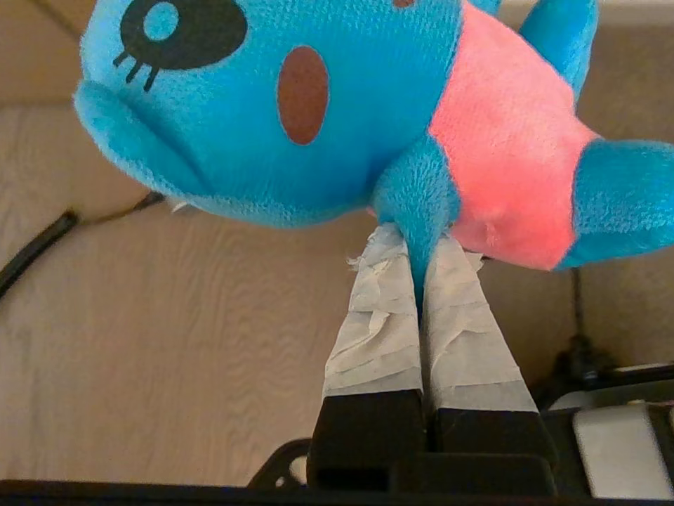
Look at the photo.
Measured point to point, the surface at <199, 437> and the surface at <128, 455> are 0.123 m apart.
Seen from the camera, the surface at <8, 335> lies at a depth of 0.793 m.
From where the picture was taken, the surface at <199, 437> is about 0.767 m away.
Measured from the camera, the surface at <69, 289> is 0.789 m away.
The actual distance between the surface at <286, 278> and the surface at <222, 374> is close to 0.192 m.
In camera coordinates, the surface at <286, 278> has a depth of 0.770 m.
